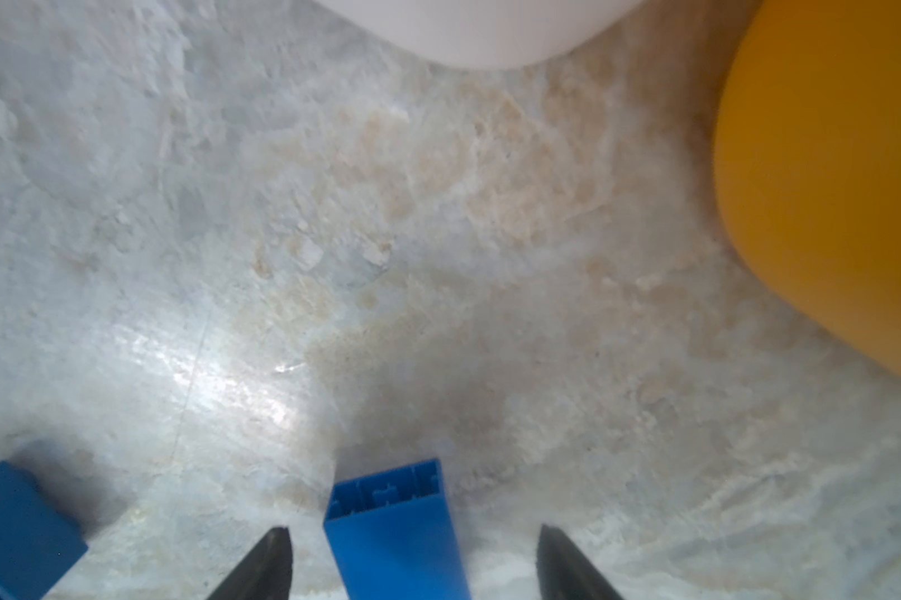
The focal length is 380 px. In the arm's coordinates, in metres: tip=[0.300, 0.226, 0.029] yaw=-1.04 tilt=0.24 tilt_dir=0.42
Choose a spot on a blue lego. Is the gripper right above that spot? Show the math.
Blue lego: at (388, 526)
Spot straight below the gripper: (411, 545)
Error right in the image ≈ -0.005 m
Error up in the image ≈ 0.005 m
Image right, in the arm's axes = (cos(yaw), sin(yaw)) = (cos(-1.04), sin(-1.04)) = (0.506, -0.862)
Image up, in the arm's axes = (-sin(yaw), cos(yaw)) = (0.862, 0.506)
Move = error right * image right + error up * image up = -0.005 * (0.506, -0.862) + 0.005 * (0.862, 0.506) = (0.002, 0.007) m
Target = tip + move = (0.300, 0.226) + (0.002, 0.007) = (0.302, 0.233) m
Distance to move = sqrt(0.002^2 + 0.007^2) = 0.007 m
Lined up (within 0.02 m)? 0.007 < 0.02, so yes
